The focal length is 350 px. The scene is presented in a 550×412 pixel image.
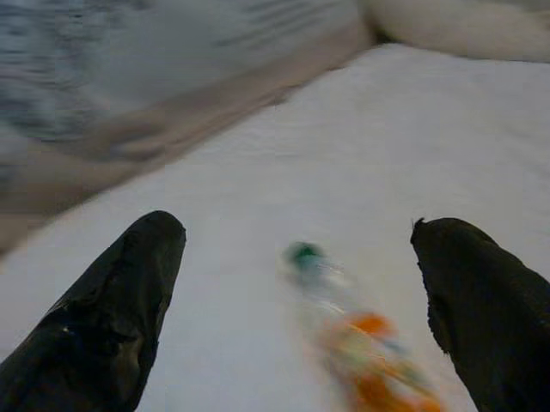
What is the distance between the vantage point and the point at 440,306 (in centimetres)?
8.8

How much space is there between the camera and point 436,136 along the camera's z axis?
0.545 meters

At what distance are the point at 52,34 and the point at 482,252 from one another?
1.544 feet

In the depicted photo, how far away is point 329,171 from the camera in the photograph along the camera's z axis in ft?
1.561

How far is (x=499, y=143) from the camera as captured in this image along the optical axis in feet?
1.732

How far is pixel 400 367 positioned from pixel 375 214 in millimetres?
208

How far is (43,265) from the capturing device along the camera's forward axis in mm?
362

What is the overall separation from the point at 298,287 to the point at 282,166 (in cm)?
21.3

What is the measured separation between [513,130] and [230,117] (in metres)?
0.461

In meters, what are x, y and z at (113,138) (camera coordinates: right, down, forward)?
(-0.219, -0.089, 0.478)

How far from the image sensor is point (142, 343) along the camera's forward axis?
0.067m

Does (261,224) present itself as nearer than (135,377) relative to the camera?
No

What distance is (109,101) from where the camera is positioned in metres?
0.459

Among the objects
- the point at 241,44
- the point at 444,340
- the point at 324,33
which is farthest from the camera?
the point at 324,33

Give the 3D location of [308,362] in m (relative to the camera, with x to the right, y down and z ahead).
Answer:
(0.026, 0.121, 0.269)

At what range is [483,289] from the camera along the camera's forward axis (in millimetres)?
71

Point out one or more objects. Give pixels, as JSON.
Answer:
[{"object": "small clear bottle", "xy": [348, 339]}]

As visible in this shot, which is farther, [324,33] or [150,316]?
[324,33]
